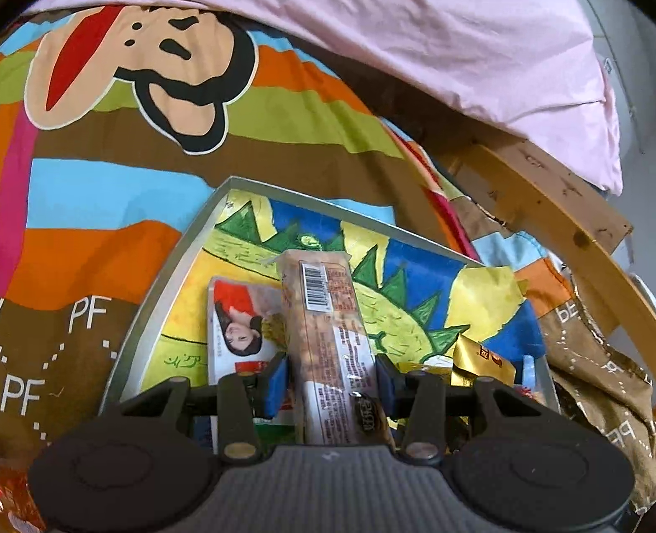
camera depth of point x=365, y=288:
284 millimetres
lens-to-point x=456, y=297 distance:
319 millimetres
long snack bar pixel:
x=328, y=329
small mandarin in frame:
N
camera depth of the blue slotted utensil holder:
not in frame
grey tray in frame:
Y
